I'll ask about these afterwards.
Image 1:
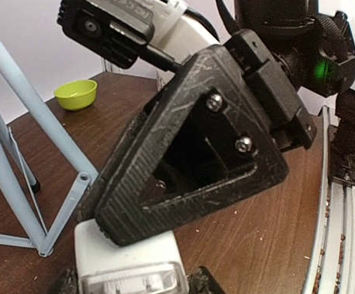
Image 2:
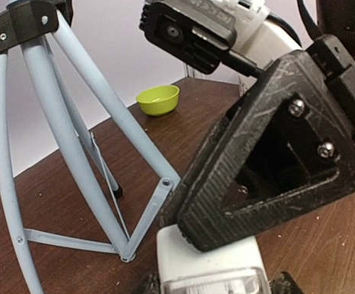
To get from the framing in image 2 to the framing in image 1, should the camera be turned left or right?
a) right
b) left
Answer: a) right
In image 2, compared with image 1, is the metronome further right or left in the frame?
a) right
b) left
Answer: a) right
